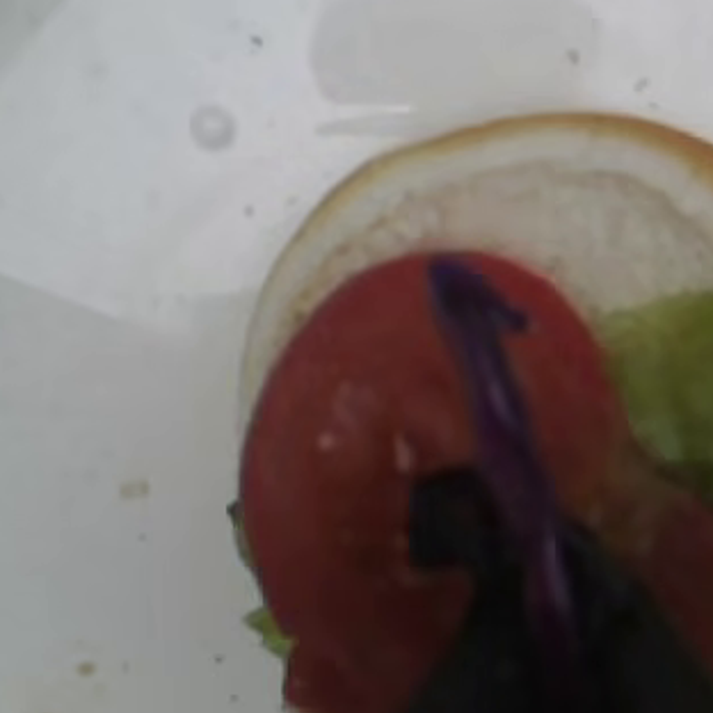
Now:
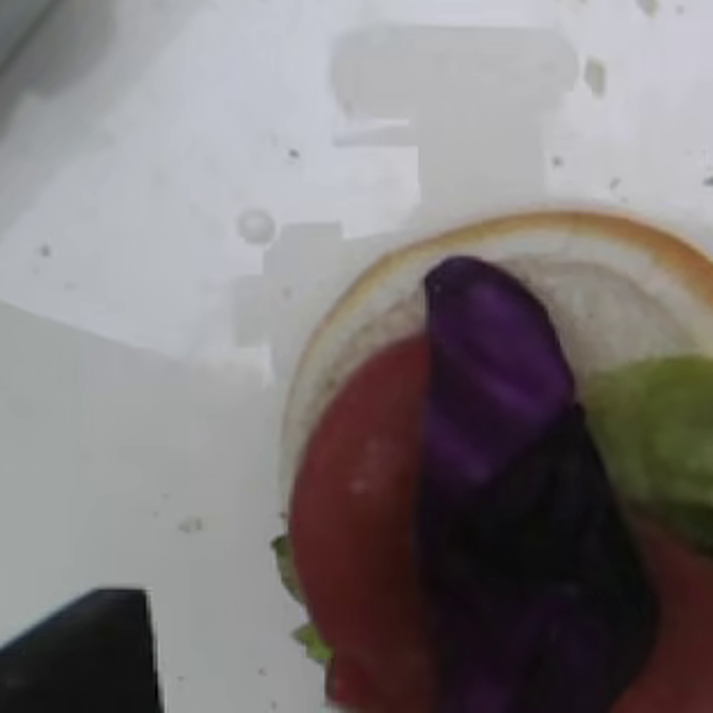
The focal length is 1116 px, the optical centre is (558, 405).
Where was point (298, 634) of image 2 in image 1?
[251, 619]
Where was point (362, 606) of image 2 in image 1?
[331, 586]
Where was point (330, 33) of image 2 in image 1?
out of view
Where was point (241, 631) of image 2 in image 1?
[195, 616]
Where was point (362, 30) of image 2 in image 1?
out of view
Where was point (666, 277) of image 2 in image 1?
[705, 192]
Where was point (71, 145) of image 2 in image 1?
out of view
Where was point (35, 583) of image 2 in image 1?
out of view
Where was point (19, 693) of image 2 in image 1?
on the gripper
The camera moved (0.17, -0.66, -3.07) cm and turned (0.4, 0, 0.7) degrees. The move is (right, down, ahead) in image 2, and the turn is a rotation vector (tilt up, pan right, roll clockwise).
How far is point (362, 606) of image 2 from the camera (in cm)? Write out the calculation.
In image 1: (331, 586)
Lens distortion: small
Without the rotation = (331, 586) rotated by (-0.4, 0, -0.7) degrees = (333, 597)
Disparity in x = 333 - 362 = -29 px
Pixels from centre = 333 - 558 = -225 px
Depth = (focal length × move right - pixels from centre × move ahead) / disparity = (1116 × 0.17 - (-225) × (-3.07)) / (-29) = (189.72 - 690.75) / (-29) = -501.03 / (-29) = 17.3 cm
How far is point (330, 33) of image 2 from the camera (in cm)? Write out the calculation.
In image 1: out of view, so can't triangulate
Depth ≈ 17.9 cm
